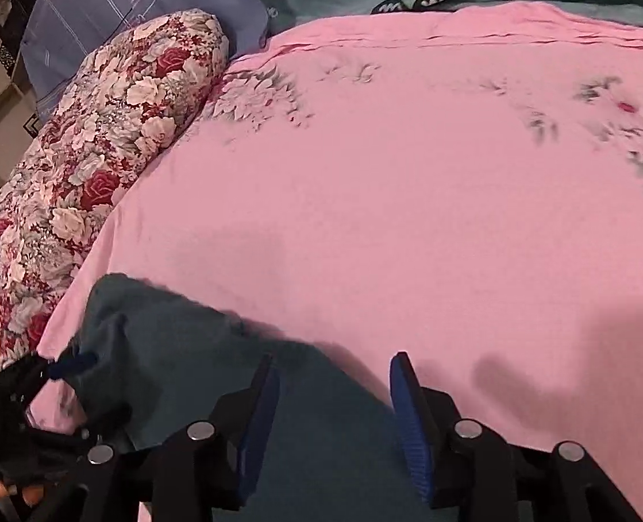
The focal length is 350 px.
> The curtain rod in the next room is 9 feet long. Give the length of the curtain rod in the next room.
The curtain rod is 9 feet long.
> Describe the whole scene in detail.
A pink sheet with faded floral prints is spread out, with a dark teal cloth lying on it near the bottom. A fabric item covered in red and cream flowers is on the left, and more bluish and grey-green fabric is at the top. Two black gripper jaws with blue inner pads reach in from the bottom edge.
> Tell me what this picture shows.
A black gripper with blue pads is held over a dark teal cloth on a pink floral sheet.
> The point at <330, 474> or pixel <165, 143>: which one is nearer the camera?
point at <330, 474>
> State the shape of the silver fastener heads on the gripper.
Round
